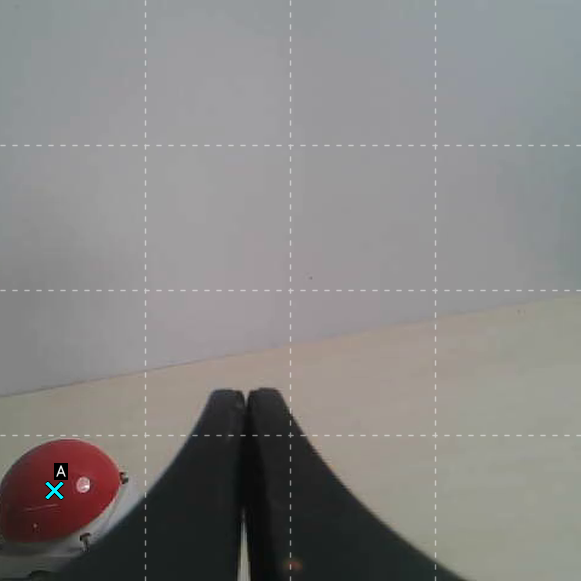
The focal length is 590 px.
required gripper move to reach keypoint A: Left by 0.129 m, down by 0.221 m, forward by 0.240 m
